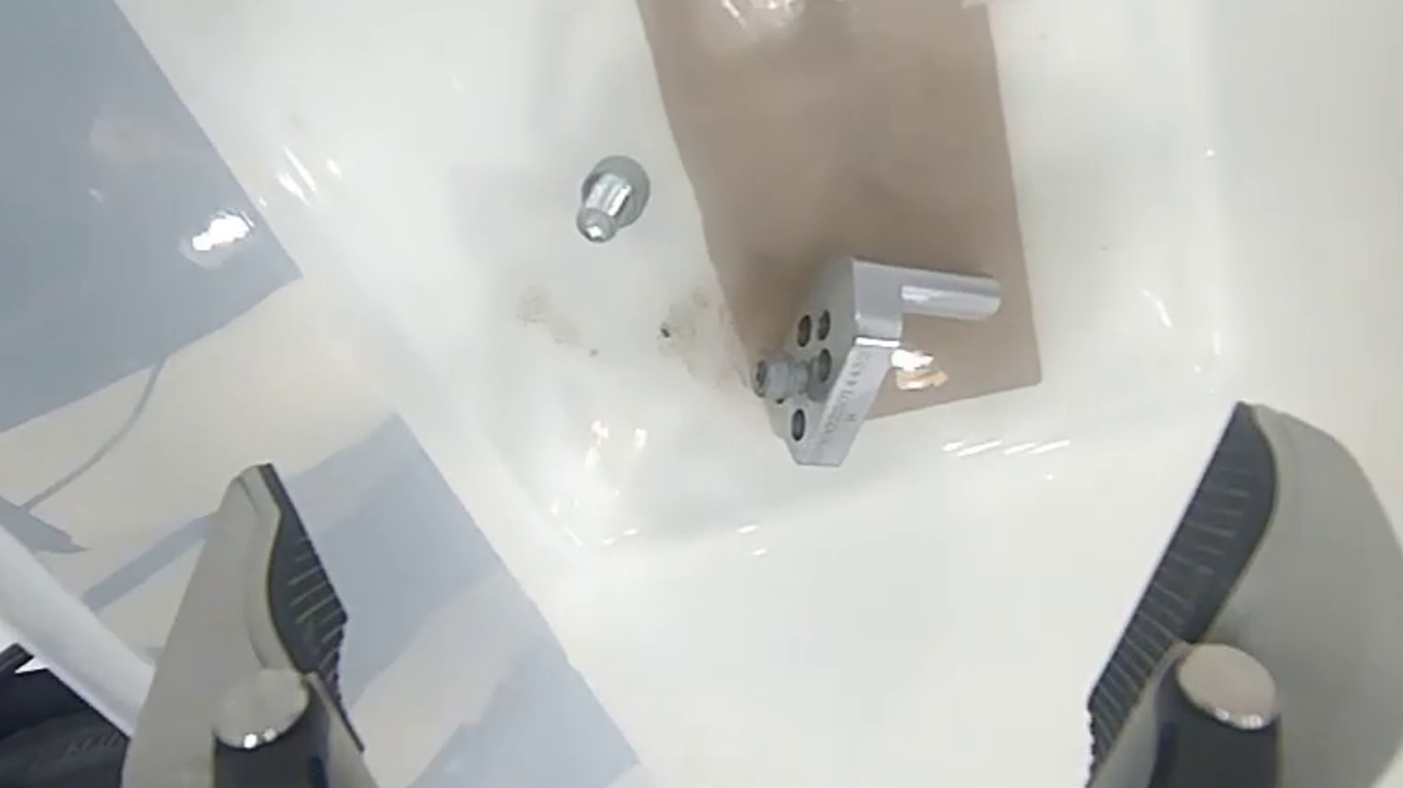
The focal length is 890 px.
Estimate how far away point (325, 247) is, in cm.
18.7
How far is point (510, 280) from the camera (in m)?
0.191
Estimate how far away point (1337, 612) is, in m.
0.085
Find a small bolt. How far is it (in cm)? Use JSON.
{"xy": [614, 199], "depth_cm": 16.9}
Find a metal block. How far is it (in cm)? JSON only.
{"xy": [857, 349], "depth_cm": 17.0}
